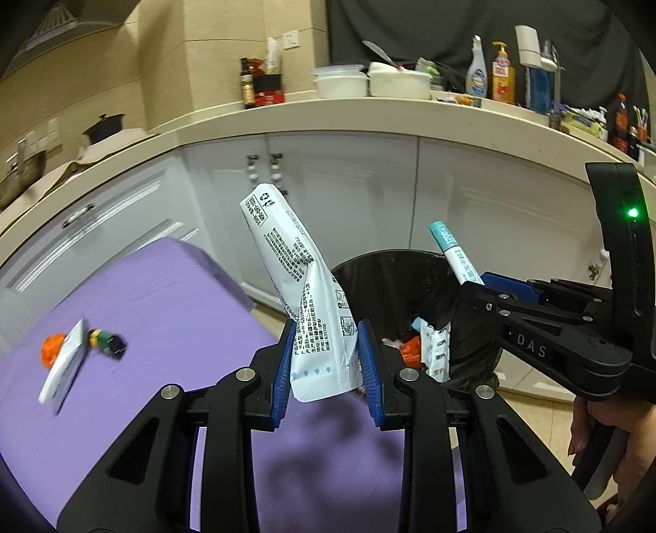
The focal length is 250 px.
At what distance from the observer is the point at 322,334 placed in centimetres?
10.8

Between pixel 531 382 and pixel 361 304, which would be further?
pixel 531 382

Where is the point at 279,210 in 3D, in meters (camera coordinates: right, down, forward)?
(-0.029, -0.031, 0.142)

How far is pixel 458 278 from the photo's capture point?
0.632 feet

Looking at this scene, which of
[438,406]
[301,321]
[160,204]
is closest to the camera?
[438,406]

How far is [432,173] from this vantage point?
396 mm

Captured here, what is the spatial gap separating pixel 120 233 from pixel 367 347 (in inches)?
32.31

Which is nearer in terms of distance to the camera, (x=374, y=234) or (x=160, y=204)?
(x=374, y=234)

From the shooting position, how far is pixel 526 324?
93mm

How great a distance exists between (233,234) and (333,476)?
80.1 cm

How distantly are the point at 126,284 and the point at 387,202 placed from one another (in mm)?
477

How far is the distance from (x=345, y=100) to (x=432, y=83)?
590 millimetres

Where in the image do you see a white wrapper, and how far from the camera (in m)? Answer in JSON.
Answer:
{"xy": [305, 295], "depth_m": 0.117}

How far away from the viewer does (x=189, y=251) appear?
13.68 inches

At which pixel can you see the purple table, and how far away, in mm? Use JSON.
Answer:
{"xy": [122, 295], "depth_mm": 258}

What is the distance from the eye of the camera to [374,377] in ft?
0.257

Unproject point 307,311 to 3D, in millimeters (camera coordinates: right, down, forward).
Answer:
(-10, 21, 112)

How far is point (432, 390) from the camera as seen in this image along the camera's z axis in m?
0.068

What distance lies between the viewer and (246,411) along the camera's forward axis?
0.206 feet
